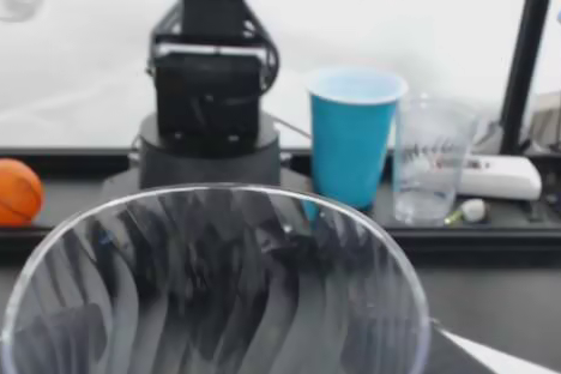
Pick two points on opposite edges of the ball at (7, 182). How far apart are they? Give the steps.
Physical size ≈ 5.8 cm
Opposite edges: (7, 160), (7, 225)
Apparent size = 225 - 160 = 65 px
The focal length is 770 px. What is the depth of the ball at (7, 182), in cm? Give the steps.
Depth = focal length × physical size / apparent size = 770 × 5.8 / 65 = 68.7 cm
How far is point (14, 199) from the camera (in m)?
0.656
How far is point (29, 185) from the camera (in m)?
0.664
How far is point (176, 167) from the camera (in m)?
0.605
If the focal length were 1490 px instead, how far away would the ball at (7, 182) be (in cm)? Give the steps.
Depth = focal length × physical size / apparent size = 1490 × 5.8 / 65 = 133.0 cm
